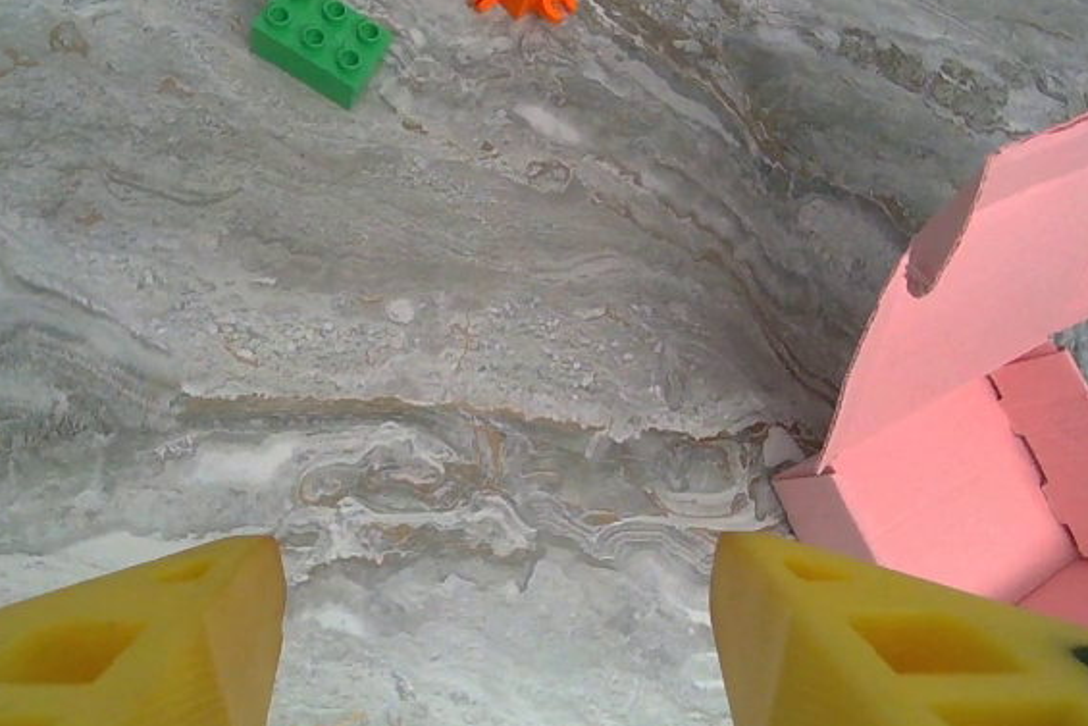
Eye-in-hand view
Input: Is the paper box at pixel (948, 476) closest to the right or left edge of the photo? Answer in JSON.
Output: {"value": "right"}
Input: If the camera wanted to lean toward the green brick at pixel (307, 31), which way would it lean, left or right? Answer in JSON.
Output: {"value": "left"}
